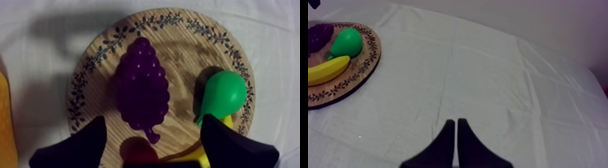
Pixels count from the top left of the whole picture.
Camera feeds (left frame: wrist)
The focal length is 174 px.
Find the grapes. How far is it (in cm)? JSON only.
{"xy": [142, 85], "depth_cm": 20.7}
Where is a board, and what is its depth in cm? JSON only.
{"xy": [187, 44], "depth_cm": 25.6}
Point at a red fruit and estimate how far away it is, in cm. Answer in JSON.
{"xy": [138, 154], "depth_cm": 23.0}
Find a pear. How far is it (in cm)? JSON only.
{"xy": [225, 94], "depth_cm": 22.3}
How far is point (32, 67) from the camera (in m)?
0.217
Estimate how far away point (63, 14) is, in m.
0.217
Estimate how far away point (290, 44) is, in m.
0.316
